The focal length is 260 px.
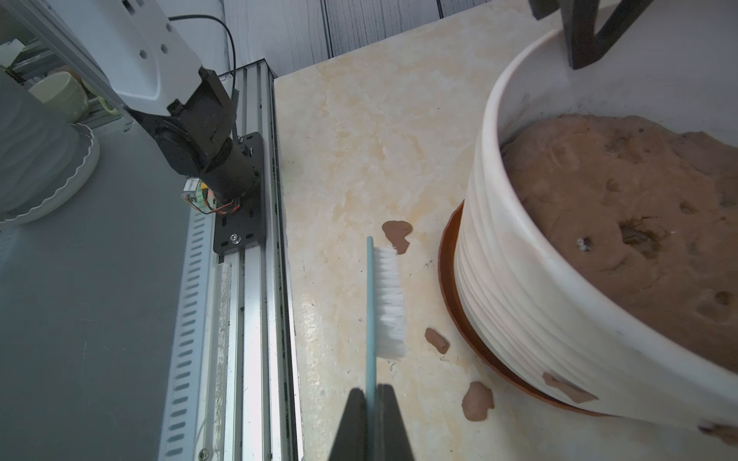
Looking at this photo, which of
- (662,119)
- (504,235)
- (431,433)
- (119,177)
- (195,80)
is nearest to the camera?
(504,235)

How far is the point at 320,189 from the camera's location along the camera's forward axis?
35.8cm

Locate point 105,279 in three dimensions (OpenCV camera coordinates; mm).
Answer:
(-364, 51, 361)

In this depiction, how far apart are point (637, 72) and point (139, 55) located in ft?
1.191

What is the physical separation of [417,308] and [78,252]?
20.09 inches

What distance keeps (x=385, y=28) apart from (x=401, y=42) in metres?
0.100

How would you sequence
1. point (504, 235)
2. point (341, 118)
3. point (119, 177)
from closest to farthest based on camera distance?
point (504, 235), point (341, 118), point (119, 177)

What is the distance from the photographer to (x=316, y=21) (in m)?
0.518

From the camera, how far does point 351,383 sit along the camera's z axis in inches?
9.74

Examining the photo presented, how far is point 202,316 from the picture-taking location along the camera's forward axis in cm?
30.8

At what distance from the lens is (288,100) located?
464 millimetres

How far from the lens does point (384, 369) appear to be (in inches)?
9.68

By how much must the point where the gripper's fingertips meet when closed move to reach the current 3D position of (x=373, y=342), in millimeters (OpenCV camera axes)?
(2, -15, 3)

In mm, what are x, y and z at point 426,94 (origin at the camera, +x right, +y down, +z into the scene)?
(94, -208, 396)

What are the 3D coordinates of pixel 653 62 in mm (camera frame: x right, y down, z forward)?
(171, -98, 153)

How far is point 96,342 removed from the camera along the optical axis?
1.051ft

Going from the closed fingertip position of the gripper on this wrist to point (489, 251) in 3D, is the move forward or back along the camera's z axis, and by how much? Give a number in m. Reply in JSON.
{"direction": "forward", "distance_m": 0.043}

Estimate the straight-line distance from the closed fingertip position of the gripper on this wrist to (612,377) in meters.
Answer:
0.104

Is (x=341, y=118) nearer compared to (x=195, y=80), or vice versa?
(x=195, y=80)

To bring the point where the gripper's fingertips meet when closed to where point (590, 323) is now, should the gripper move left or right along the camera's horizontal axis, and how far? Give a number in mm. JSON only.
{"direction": "right", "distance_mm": 82}

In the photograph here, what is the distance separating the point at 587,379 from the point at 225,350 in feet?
1.020

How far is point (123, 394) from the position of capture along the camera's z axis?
0.285 metres

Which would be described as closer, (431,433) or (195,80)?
(431,433)

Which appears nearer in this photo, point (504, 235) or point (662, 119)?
point (504, 235)

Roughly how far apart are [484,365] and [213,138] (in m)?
0.351

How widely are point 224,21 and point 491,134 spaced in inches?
24.04

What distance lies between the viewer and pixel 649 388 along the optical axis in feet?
0.320
